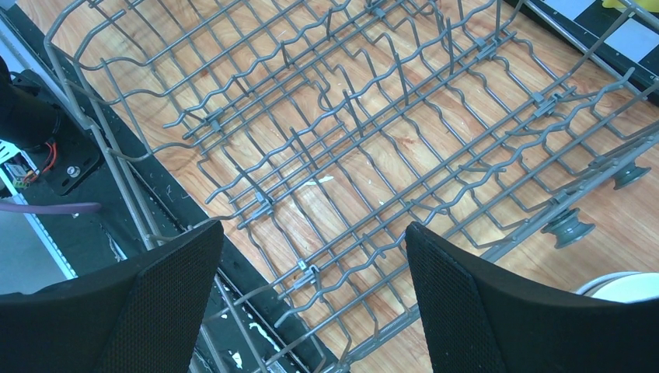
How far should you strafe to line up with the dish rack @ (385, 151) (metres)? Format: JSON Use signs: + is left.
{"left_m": -0.068}

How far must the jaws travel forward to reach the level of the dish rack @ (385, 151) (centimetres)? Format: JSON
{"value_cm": 17.3}

